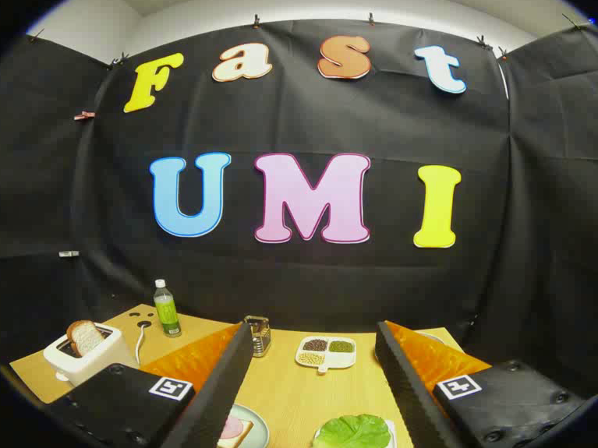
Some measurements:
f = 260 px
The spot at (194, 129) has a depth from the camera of 83.1 centimetres.
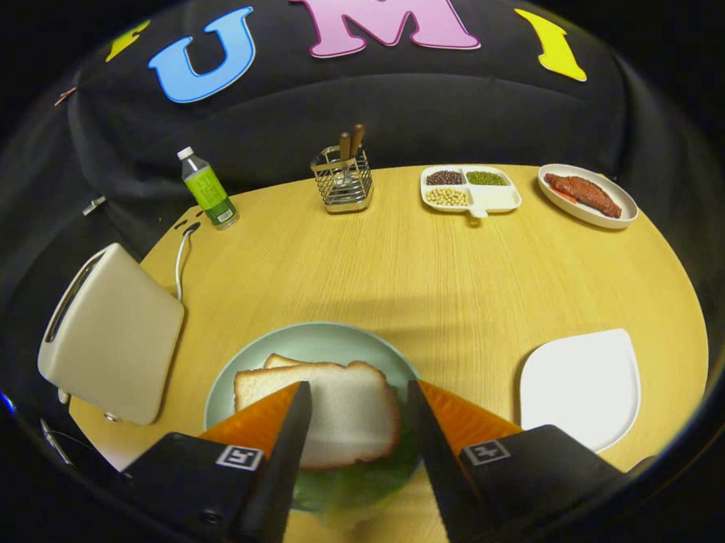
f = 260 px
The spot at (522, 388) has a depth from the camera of 17.0 centimetres.
